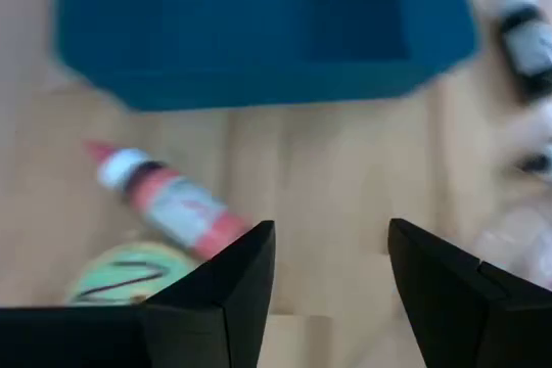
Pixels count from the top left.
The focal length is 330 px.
How far sideways must you move the gripper to be aligned with the green donut at (127, 276)? Report lengths in metres.
0.115 meters left, more or less.
Straight-line distance, gripper fingertips to the red-and-white bottle at (168, 205)? Report lengths in metres.
0.128 meters, roughly.
how far till the fingertips are even with the green donut at (127, 276)
Report lengths in metres.
About 0.062 meters, forward only.
